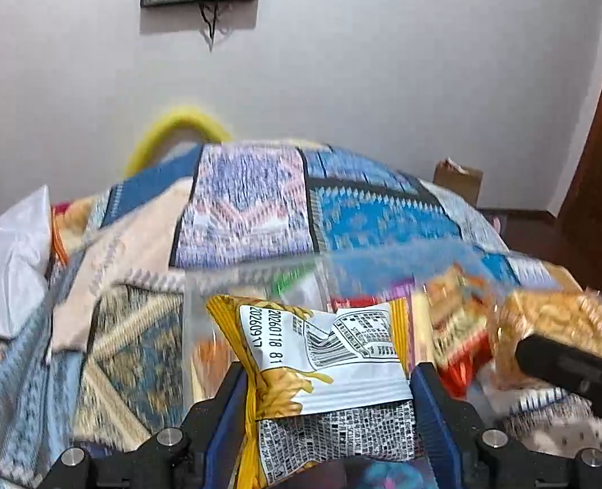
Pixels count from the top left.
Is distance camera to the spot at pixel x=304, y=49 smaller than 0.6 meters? no
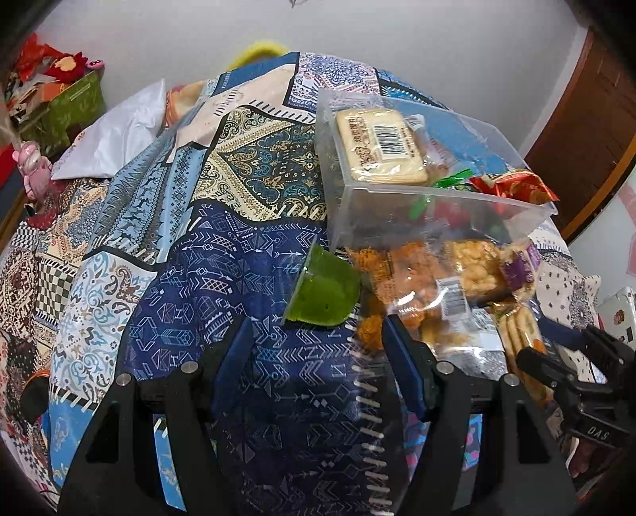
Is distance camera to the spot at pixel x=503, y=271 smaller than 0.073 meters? no
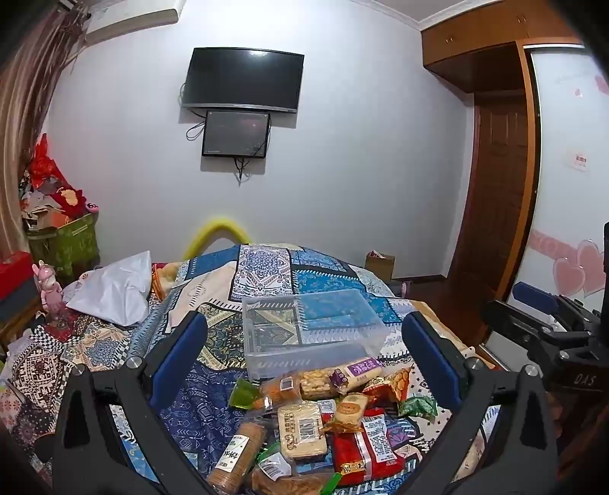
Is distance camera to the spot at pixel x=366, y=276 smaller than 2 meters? yes
